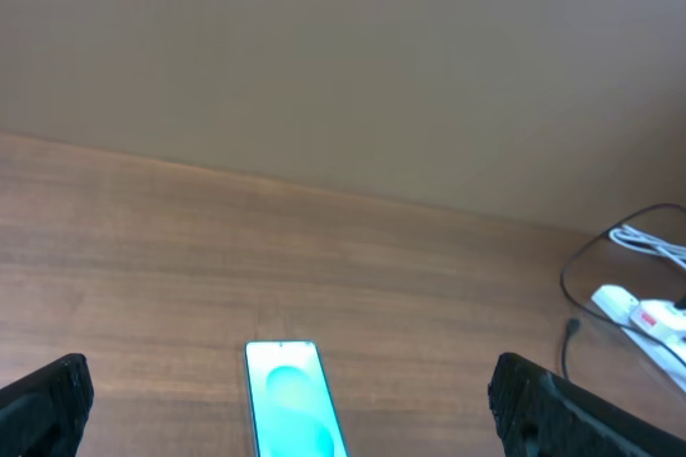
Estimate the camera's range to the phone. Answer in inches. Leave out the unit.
12.6
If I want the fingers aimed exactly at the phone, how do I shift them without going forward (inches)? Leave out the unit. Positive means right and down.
[0.1, 8.2]
